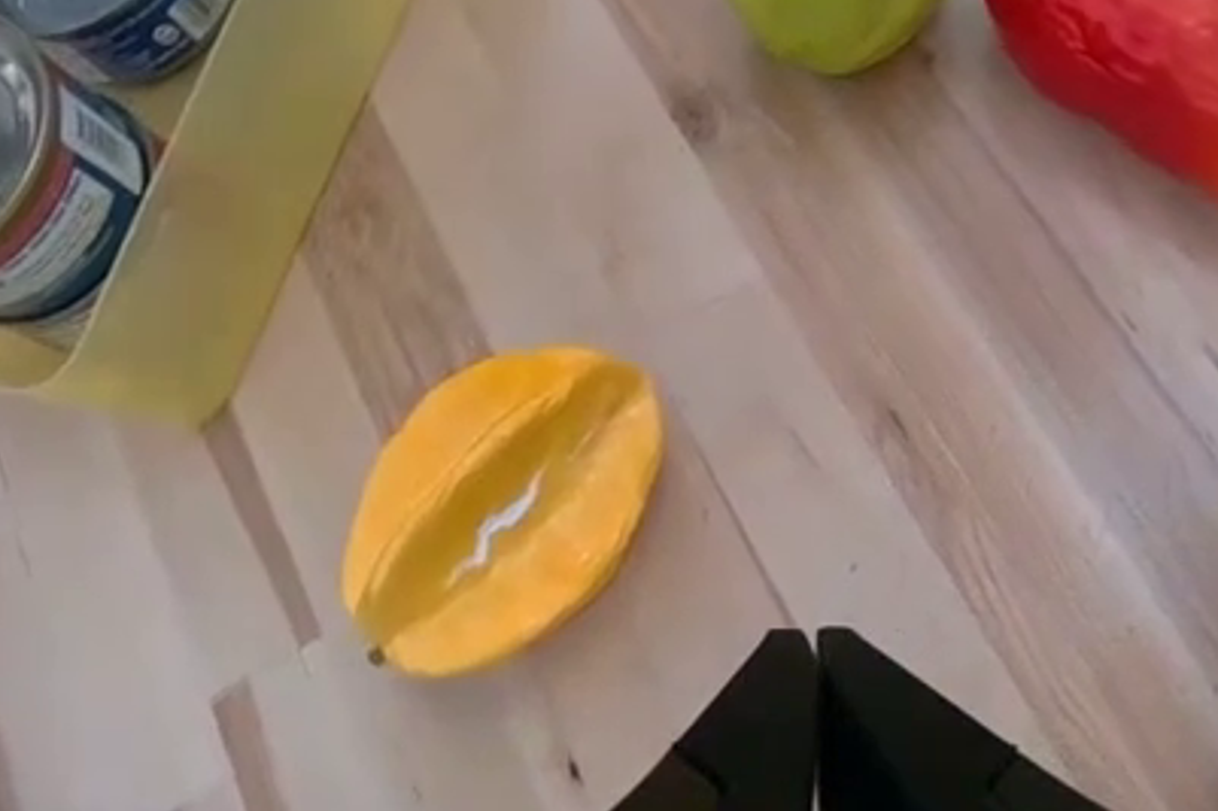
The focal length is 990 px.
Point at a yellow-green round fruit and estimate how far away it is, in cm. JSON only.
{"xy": [833, 4], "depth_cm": 27.0}
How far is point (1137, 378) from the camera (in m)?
0.276
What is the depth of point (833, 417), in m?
0.291
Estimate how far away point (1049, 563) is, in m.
0.270
